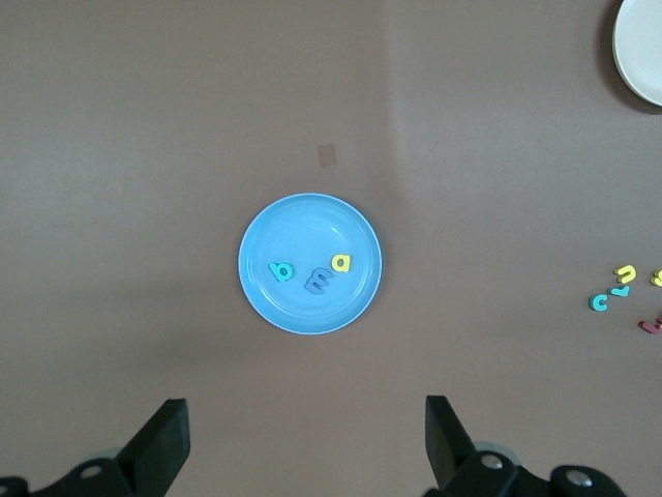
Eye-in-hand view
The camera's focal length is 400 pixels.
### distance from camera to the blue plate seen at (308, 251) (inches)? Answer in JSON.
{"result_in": 22.6}

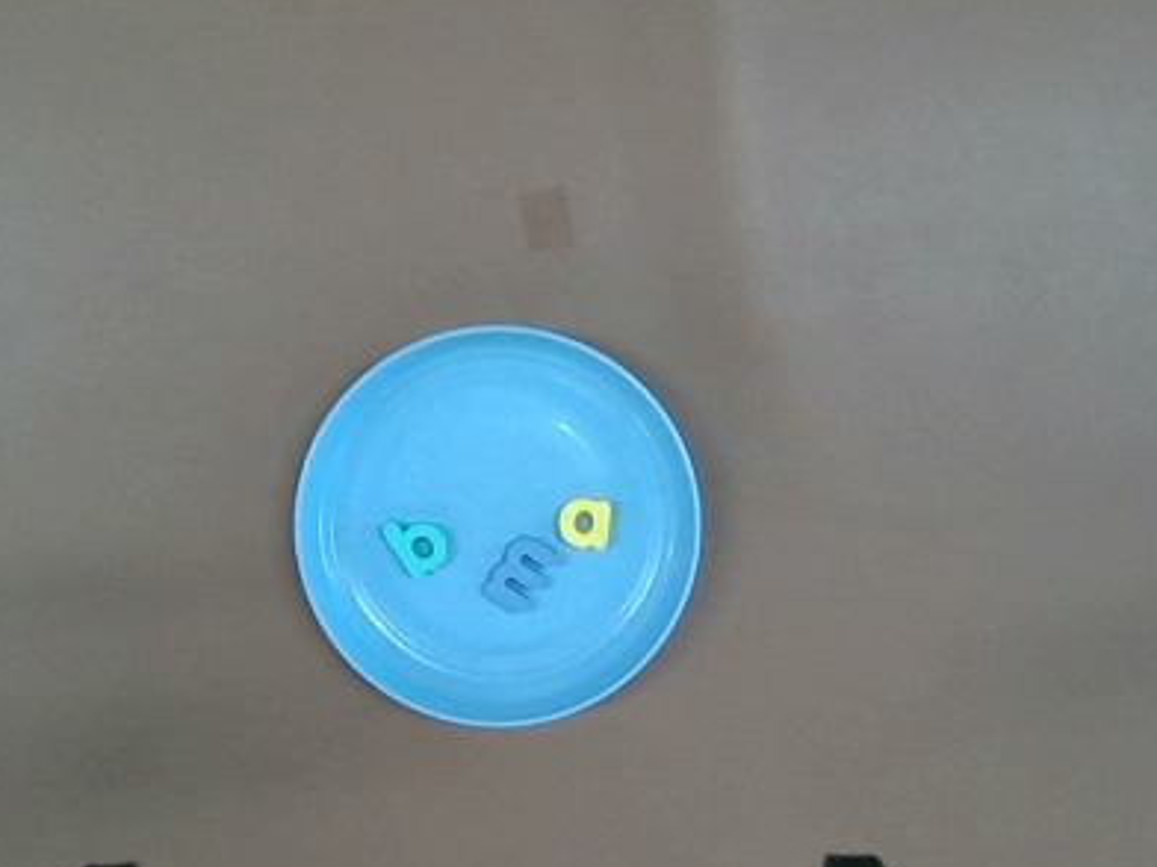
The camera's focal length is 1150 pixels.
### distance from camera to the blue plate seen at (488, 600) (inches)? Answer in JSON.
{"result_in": 22.8}

